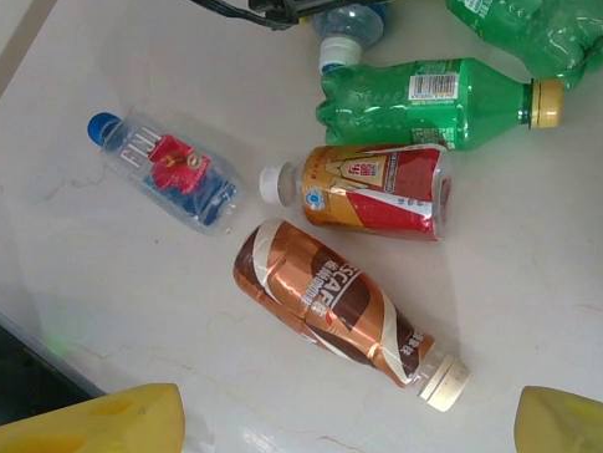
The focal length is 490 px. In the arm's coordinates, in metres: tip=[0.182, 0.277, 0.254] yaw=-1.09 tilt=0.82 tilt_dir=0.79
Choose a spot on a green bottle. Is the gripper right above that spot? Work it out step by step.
Green bottle: at (454, 103)
Spot straight below the gripper: (459, 395)
Offset right in the picture ≈ 0.011 m
Offset up in the picture ≈ 0.173 m
Picture right, in the arm's axes = (cos(yaw), sin(yaw)) = (cos(-1.09), sin(-1.09)) = (0.462, -0.887)
Picture up, in the arm's axes = (-sin(yaw), cos(yaw)) = (0.887, 0.462)
Move = offset right × picture right + offset up × picture up = 0.011 × (0.462, -0.887) + 0.173 × (0.887, 0.462) = (0.159, 0.070) m
Target = tip + move = (0.182, 0.277) + (0.159, 0.070) = (0.341, 0.347) m
Length of the move = √(0.159² + 0.070²) = 0.174 m
Lined up (within 0.02 m)? 0.174 ≥ 0.02, so no
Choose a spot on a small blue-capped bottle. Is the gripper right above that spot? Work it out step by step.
Small blue-capped bottle: at (184, 176)
Spot straight below the gripper: (459, 395)
Offset right in the picture ≈ -0.193 m
Offset up in the picture ≈ 0.158 m
Picture right, in the arm's axes = (cos(yaw), sin(yaw)) = (cos(-1.09), sin(-1.09)) = (0.462, -0.887)
Picture up, in the arm's axes = (-sin(yaw), cos(yaw)) = (0.887, 0.462)
Move = offset right × picture right + offset up × picture up = -0.193 × (0.462, -0.887) + 0.158 × (0.887, 0.462) = (0.051, 0.244) m
Target = tip + move = (0.182, 0.277) + (0.051, 0.244) = (0.233, 0.521) m
Length of the move = √(0.051² + 0.244²) = 0.249 m
Lined up (within 0.02 m)? 0.249 ≥ 0.02, so no
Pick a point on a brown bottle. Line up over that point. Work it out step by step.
Brown bottle: at (308, 285)
Spot straight below the gripper: (459, 395)
Offset right in the picture ≈ -0.084 m
Offset up in the picture ≈ 0.064 m
Picture right, in the arm's axes = (cos(yaw), sin(yaw)) = (cos(-1.09), sin(-1.09)) = (0.462, -0.887)
Picture up, in the arm's axes = (-sin(yaw), cos(yaw)) = (0.887, 0.462)
Move = offset right × picture right + offset up × picture up = -0.084 × (0.462, -0.887) + 0.064 × (0.887, 0.462) = (0.018, 0.104) m
Target = tip + move = (0.182, 0.277) + (0.018, 0.104) = (0.200, 0.381) m
Length of the move = √(0.018² + 0.104²) = 0.106 m
Lined up to begin with (within 0.02 m)? 0.106 ≥ 0.02, so no
